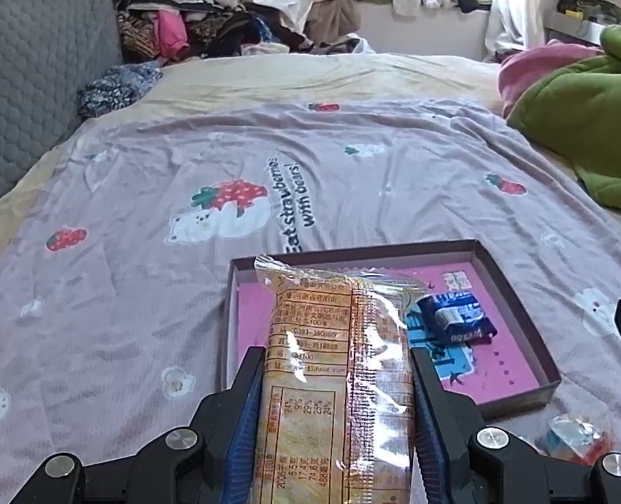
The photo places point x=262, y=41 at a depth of one thousand eight hundred thirty-six millimetres.
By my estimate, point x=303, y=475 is eighty-six millimetres from the camera.
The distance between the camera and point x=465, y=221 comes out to five hundred seventy-three millimetres.
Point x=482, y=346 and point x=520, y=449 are three hundred fifty-five millimetres apart.
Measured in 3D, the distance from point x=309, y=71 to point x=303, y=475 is one thousand three hundred eighty-nine millimetres.
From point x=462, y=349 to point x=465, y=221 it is two hundred thirty-nine millimetres.
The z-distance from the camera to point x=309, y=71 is one thousand three hundred thirteen millimetres.
